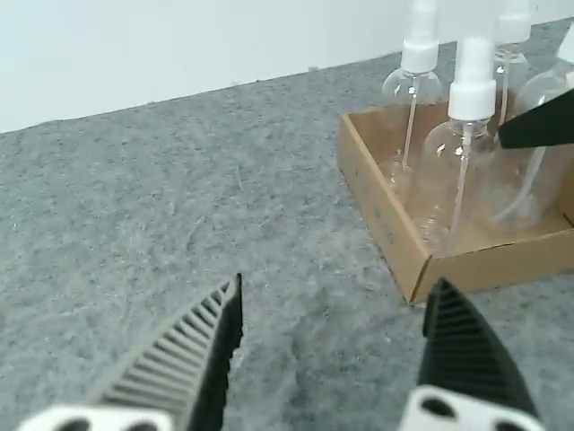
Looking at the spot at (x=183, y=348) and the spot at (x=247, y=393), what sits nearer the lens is the spot at (x=183, y=348).
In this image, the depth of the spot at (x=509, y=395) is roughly 78 mm.
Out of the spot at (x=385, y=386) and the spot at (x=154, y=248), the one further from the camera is the spot at (x=154, y=248).
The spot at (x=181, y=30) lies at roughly 440 mm from the camera.
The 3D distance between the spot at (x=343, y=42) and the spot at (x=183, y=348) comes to 482 mm.
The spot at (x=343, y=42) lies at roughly 497 mm from the camera.
